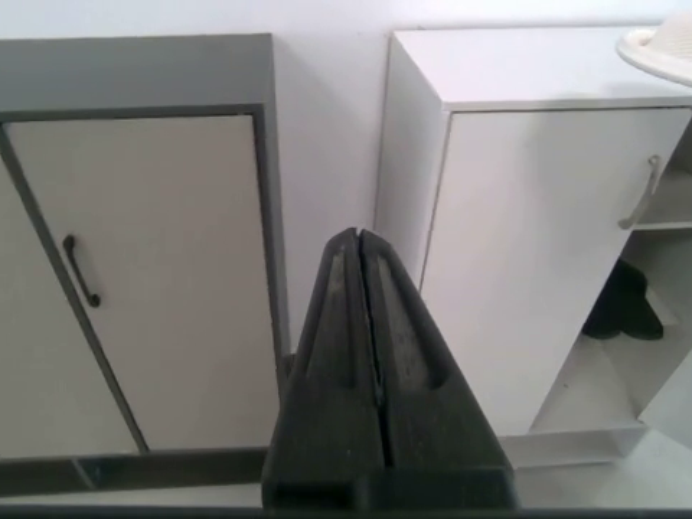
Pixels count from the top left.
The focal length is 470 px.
1. camera to the slim handle at (649,189) distance pls
52.0 centimetres
2. Find out if point (548,366) is farther than 200 centimetres from the camera
No
3. What depth would a depth sensor at the camera report for point (49,56)?
53.9 centimetres
4. distance camera point (185,33)
62.0 centimetres
5. depth from camera for point (493,180)
49.6 centimetres
